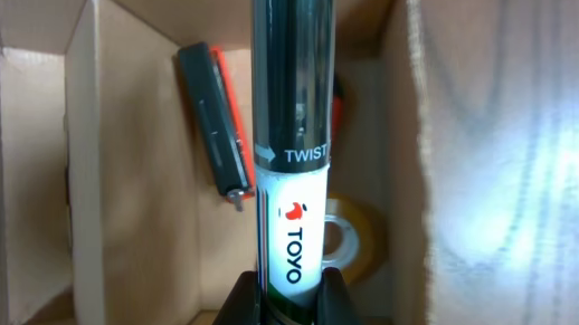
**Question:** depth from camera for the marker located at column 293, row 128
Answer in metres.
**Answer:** 0.069 metres

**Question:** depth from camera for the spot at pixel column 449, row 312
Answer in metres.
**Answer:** 0.237 metres

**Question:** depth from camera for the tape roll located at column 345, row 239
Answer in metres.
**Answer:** 0.233 metres

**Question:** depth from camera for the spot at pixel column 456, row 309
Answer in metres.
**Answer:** 0.236 metres

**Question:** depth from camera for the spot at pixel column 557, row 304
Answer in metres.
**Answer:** 0.229 metres

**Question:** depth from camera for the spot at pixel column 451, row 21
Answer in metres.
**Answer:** 0.238 metres

